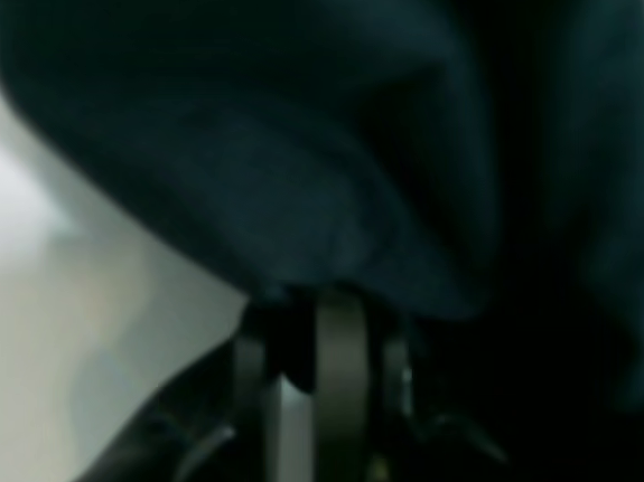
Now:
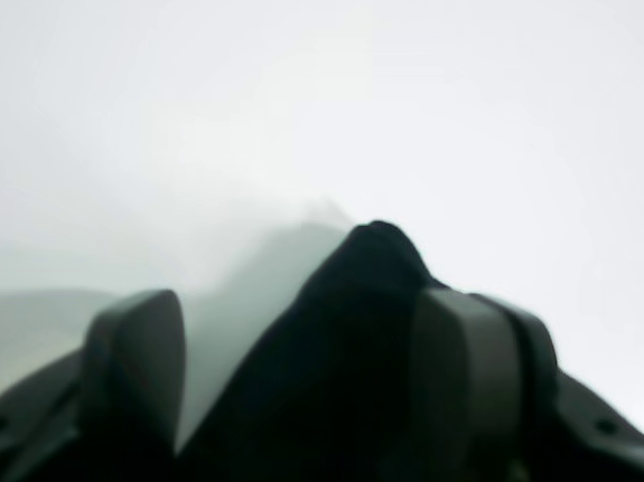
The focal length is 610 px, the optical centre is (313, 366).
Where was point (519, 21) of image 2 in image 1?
out of view
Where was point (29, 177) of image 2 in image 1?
out of view
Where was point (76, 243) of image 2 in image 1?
out of view
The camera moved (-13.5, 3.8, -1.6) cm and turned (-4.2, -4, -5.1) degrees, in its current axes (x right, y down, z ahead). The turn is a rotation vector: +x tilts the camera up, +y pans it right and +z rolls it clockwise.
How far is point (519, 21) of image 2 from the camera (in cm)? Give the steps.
Same point in image 1: out of view, so can't triangulate
Estimated depth: about 14.0 cm
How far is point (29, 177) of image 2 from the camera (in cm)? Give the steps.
Same point in image 1: out of view, so can't triangulate
Estimated depth: about 11.7 cm
